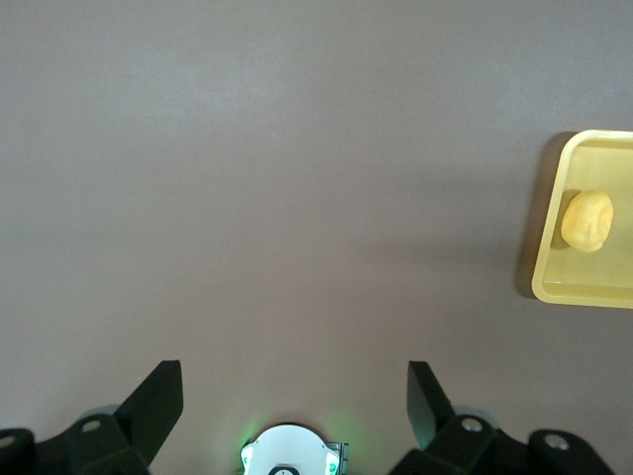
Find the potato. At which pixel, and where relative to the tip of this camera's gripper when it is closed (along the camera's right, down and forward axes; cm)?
(587, 221), offset (39.1, -9.1, 37.6)

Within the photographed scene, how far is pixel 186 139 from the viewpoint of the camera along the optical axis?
1.897 feet

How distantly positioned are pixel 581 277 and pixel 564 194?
14.0 centimetres

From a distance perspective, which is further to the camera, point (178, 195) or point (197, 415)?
point (197, 415)

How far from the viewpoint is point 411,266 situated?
612 mm

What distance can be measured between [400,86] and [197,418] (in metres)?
0.677

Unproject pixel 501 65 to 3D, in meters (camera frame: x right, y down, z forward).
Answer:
(0.251, -0.242, 0.524)

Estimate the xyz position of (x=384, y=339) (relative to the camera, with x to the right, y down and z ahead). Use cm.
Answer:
(11.0, 16.7, 65.0)

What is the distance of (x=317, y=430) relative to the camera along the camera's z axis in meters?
0.712

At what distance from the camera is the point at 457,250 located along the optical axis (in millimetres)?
600

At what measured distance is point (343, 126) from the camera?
1.835ft

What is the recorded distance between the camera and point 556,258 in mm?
594

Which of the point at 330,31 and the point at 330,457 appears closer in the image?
the point at 330,31

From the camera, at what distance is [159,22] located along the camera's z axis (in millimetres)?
535

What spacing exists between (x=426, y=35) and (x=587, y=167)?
30.2 centimetres

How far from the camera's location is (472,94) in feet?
1.762

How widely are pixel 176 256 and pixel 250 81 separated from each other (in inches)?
11.88
